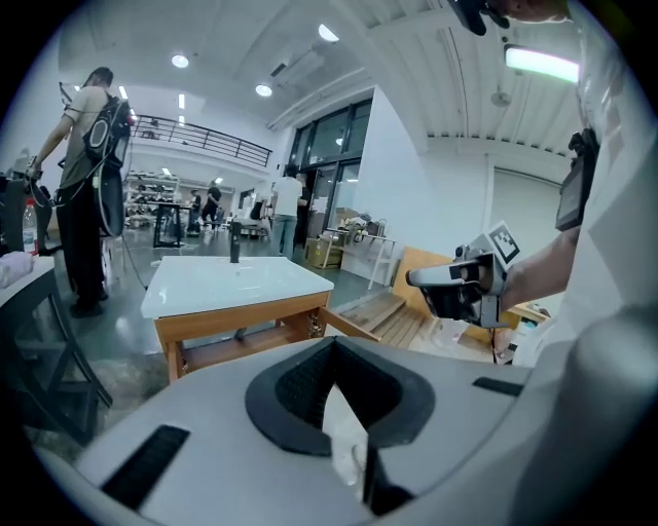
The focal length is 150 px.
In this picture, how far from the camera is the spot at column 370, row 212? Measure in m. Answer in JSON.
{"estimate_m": 2.86}
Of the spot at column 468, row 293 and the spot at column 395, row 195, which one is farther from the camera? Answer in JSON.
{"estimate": "spot at column 395, row 195"}
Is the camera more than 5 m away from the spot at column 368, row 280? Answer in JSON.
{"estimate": false}
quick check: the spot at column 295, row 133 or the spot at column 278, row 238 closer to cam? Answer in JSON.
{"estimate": "spot at column 278, row 238"}
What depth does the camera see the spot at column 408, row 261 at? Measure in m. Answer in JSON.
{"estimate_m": 2.37}
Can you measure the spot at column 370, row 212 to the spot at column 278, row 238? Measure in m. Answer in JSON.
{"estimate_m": 1.78}
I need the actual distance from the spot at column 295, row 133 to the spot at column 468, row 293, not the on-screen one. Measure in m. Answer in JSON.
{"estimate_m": 6.91}
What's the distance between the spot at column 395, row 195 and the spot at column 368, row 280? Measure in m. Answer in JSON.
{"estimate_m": 1.59}
